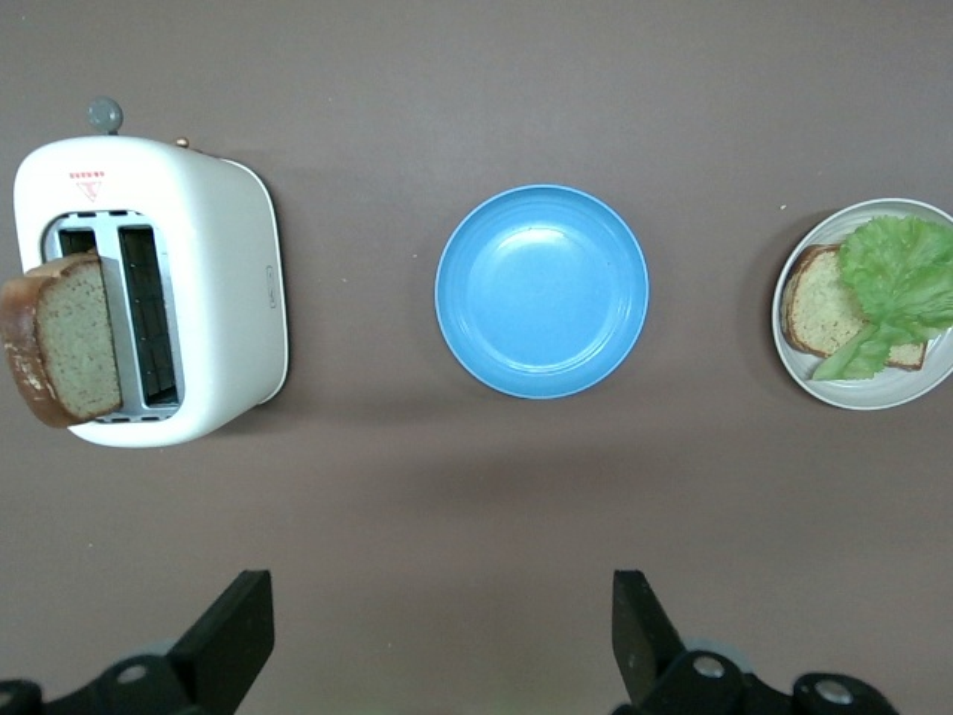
Input: If you cut the picture in two and binned the half with the toaster, which half, right or left, did you bin?
Output: left
Input: Which answer, left or right, is the true side of the gripper where the toaster sits in the camera view?
Output: left
